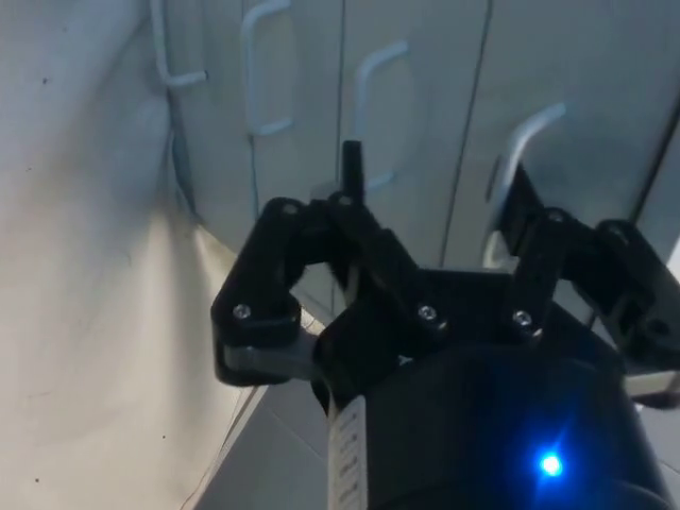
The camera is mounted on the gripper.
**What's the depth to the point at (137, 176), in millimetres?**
459

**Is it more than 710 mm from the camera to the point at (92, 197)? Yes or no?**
no

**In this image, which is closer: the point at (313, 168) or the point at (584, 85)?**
point at (584, 85)

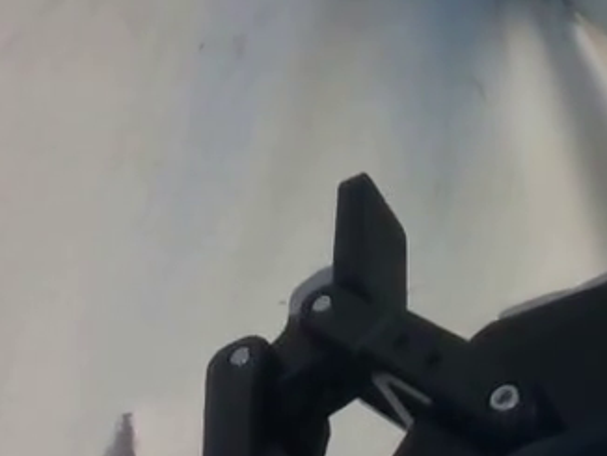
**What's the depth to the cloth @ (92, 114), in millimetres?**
537

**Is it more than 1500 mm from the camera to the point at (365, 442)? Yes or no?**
no

